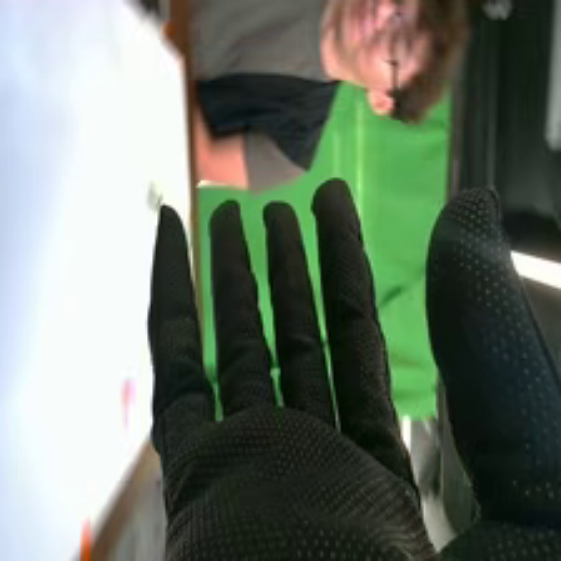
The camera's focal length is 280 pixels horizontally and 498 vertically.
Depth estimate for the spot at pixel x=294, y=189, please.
148.0 centimetres
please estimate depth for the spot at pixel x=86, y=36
25.5 centimetres
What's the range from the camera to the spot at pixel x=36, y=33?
20.5 centimetres
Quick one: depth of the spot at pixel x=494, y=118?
230.2 centimetres
